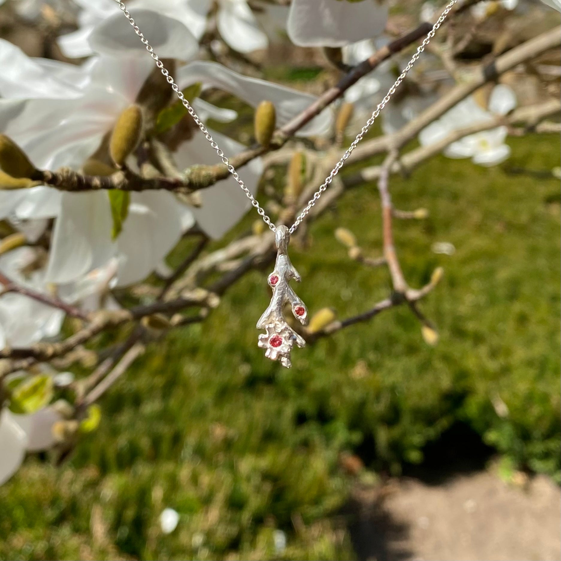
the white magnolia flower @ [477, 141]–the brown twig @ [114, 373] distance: 30.5cm
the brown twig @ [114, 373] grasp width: 0.6cm
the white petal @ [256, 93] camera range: 32.9cm
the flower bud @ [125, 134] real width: 0.9cm
